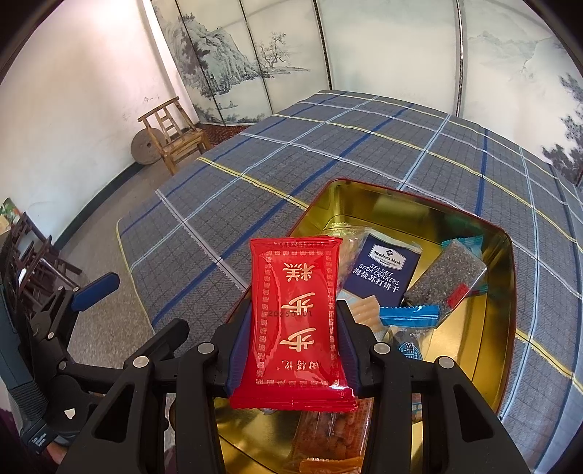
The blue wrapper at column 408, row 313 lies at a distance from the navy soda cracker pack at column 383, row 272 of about 4 centimeters.
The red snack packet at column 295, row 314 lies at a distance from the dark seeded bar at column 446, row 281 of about 11 centimeters.
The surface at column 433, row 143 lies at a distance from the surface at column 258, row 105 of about 116 centimeters.
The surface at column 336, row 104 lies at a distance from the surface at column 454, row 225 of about 47 centimeters.
